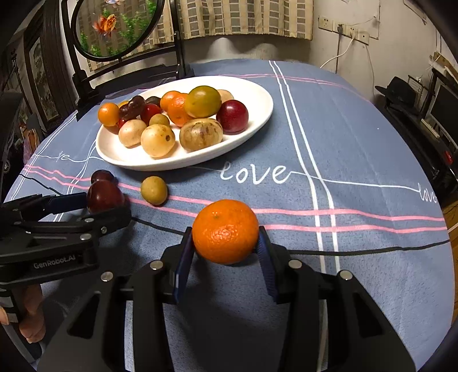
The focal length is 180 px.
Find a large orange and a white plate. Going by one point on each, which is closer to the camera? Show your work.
Large orange: at (226, 226), depth ≈ 9.9 cm
White plate: at (253, 96), depth ≈ 23.8 cm
Compare the depths: 9.9 < 23.8
Answer: large orange
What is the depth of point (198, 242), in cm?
10.3
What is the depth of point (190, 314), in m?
0.095
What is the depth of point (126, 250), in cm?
12.7
